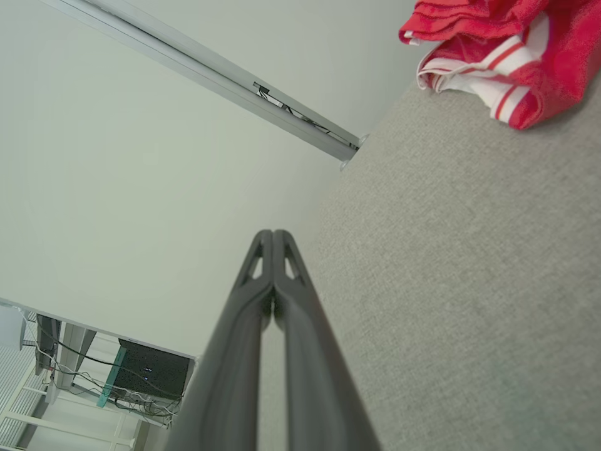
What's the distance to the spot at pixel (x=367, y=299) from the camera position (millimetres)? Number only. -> 247
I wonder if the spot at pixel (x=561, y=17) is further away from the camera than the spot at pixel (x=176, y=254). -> no
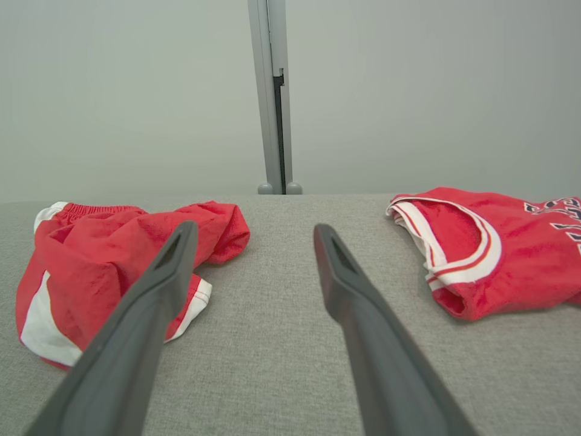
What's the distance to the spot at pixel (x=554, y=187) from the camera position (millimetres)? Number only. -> 675
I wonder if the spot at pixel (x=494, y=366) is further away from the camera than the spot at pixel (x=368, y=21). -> no
